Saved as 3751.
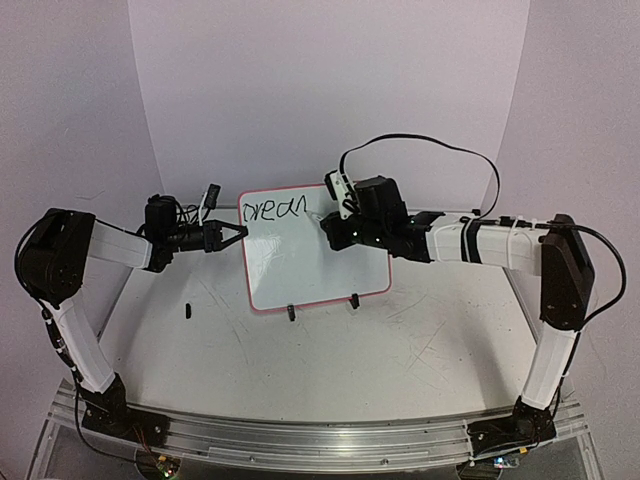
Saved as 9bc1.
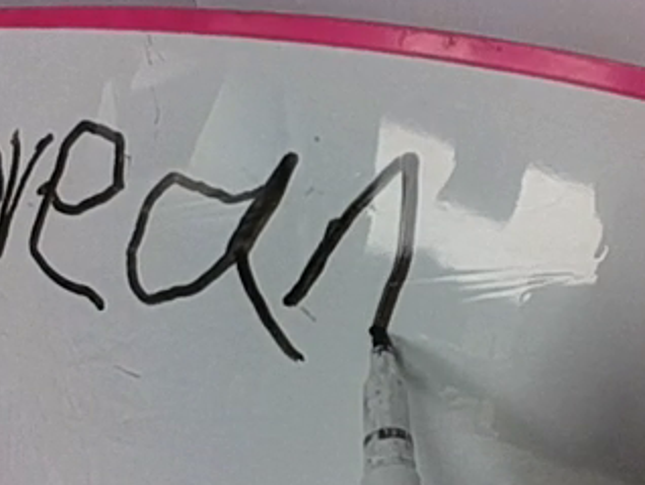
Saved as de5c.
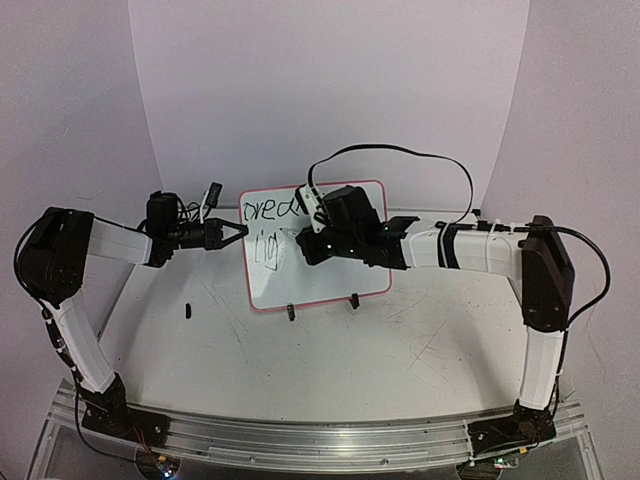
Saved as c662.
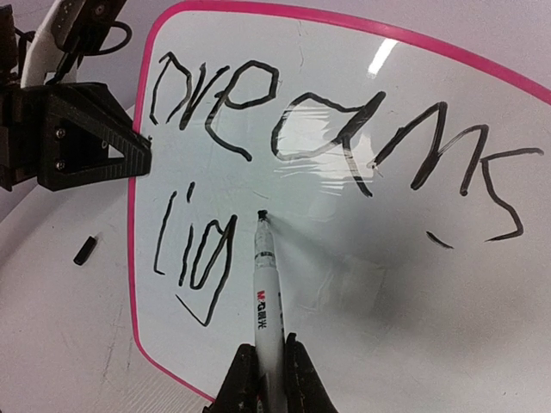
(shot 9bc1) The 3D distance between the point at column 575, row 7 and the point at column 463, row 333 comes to 384mm.
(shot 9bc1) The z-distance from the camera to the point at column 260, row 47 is 139mm.
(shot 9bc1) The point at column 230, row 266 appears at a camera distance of 150mm.
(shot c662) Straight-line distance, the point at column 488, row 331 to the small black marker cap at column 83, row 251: 418mm.
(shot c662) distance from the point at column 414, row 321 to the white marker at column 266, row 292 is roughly 81mm
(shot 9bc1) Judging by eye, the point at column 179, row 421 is 163mm from the camera.
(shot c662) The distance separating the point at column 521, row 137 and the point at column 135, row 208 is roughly 207mm.
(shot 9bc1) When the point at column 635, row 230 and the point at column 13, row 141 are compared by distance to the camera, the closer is the point at column 635, row 230.
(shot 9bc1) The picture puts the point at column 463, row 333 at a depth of 129mm.
